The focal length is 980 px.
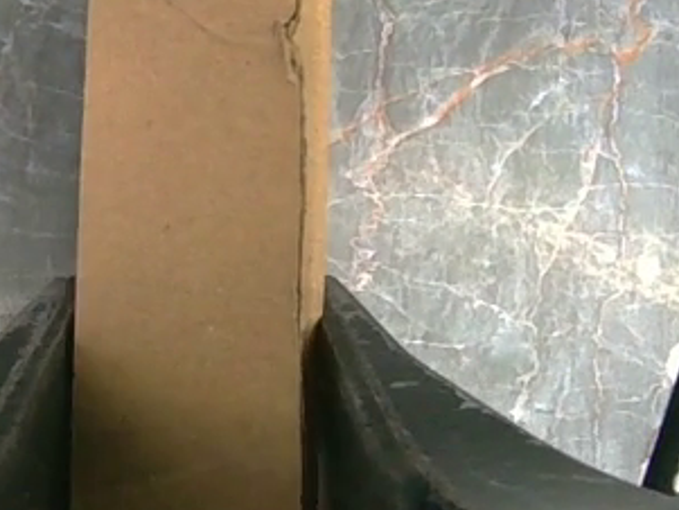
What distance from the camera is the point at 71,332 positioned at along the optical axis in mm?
117

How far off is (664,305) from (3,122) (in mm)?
182

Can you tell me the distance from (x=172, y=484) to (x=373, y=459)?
0.032 m

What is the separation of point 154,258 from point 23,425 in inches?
1.08

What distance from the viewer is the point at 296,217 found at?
112 millimetres

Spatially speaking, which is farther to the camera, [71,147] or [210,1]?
[71,147]

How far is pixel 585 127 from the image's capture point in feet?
0.898

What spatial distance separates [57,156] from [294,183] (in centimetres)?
15.2

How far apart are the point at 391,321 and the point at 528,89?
7.3 cm

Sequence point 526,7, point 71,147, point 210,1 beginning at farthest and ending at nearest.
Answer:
1. point 526,7
2. point 71,147
3. point 210,1

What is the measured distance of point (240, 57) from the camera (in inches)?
4.36

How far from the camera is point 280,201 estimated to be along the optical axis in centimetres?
11.2

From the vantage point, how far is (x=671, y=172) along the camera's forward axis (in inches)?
10.94

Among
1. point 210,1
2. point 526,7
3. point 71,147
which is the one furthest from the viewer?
point 526,7

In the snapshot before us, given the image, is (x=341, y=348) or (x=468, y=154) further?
(x=468, y=154)

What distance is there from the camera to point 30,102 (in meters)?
0.246

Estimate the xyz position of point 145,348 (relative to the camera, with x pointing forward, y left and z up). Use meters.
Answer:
(0.112, 0.023, -0.011)

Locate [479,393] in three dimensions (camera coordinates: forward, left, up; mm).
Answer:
(266, -35, -36)

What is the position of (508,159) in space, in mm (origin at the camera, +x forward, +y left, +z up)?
(269, -44, 26)

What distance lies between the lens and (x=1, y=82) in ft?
0.801

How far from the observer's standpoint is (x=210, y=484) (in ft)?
0.367

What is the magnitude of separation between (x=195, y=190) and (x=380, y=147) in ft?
0.511
